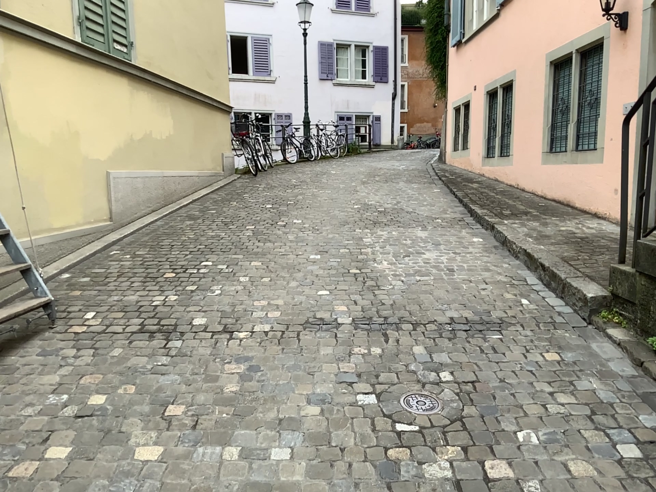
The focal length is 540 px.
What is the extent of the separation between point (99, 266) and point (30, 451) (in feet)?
8.30

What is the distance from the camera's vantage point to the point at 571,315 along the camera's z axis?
3473mm

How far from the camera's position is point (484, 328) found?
329 centimetres

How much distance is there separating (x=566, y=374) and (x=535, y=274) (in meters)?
1.61

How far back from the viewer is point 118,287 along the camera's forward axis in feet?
13.2

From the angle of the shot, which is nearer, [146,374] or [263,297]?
[146,374]

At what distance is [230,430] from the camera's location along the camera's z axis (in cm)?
229

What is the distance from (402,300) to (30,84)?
3.30 metres

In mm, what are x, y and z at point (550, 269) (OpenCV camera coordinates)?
(1685, 168, 4016)

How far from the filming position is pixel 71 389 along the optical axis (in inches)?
103

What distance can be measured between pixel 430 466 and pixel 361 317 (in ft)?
4.75

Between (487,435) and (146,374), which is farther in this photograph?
(146,374)

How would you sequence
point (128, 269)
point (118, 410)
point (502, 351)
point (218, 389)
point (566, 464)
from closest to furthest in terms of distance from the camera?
point (566, 464) < point (118, 410) < point (218, 389) < point (502, 351) < point (128, 269)

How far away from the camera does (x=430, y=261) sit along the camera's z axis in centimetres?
469

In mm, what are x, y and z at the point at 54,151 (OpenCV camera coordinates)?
(-2217, -784, 4492)

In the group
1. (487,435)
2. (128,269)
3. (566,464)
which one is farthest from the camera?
(128,269)

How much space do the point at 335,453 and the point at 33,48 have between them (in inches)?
156

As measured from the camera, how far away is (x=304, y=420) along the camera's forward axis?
237 cm

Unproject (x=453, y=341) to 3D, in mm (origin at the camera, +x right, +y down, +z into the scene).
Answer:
(752, 543, 3127)

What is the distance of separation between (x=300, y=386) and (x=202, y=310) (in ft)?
3.91

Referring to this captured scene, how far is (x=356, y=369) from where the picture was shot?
9.21 ft

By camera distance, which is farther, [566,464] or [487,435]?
[487,435]

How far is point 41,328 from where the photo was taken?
3.28 m
